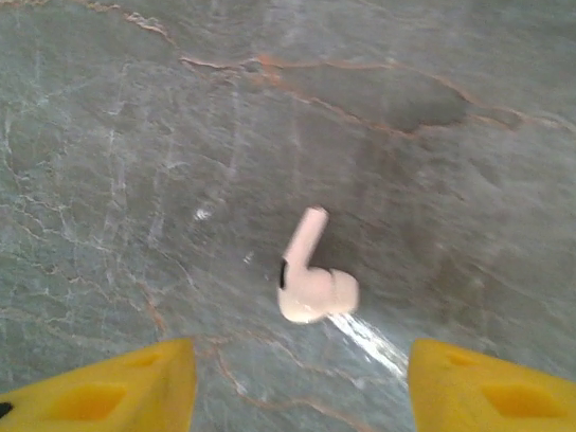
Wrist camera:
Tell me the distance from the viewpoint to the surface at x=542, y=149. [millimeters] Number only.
103
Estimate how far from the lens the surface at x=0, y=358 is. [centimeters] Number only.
17.1
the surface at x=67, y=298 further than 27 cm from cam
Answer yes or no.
no
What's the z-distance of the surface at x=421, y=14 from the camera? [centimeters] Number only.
10.5
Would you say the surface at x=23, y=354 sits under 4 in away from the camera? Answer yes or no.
no
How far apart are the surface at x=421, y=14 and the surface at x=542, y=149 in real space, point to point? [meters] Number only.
0.047
